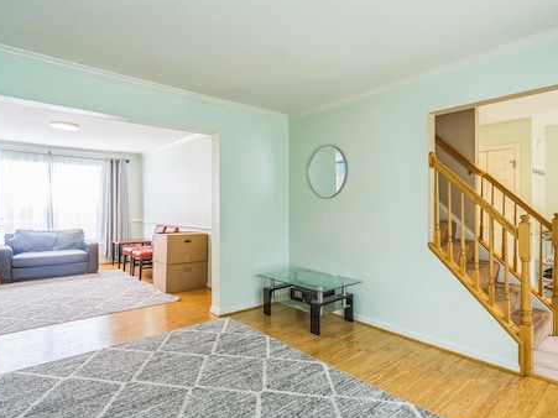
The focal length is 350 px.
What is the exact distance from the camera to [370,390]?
88.9 inches

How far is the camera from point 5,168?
6.88 metres

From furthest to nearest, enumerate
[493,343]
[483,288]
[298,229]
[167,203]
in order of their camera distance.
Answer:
[167,203] → [298,229] → [483,288] → [493,343]

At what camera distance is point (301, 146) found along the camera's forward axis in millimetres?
4285

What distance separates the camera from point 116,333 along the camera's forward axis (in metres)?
3.57

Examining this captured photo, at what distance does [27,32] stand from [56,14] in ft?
1.41

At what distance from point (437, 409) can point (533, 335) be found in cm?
129

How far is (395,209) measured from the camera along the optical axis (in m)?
3.19

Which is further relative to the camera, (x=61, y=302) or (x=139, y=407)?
(x=61, y=302)

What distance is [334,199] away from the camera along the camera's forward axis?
3.84 m

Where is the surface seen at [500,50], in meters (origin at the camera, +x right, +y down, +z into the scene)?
(1.63, -1.17, 2.34)

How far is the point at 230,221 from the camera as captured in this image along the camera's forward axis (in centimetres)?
407

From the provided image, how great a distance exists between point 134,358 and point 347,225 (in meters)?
2.27

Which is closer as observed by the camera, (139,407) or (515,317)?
(139,407)

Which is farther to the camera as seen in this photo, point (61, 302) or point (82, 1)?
point (61, 302)

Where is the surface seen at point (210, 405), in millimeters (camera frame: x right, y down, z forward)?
(-399, 1197, 2224)

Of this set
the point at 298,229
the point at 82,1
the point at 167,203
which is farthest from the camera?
the point at 167,203

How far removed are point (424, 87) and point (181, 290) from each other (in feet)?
13.7

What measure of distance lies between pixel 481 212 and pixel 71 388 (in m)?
3.70

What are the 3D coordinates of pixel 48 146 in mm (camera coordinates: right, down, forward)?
(-4357, -1217, 7234)

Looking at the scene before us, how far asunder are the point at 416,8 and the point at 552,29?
99 cm

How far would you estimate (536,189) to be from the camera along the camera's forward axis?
14.4ft

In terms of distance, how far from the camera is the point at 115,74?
3.22 metres
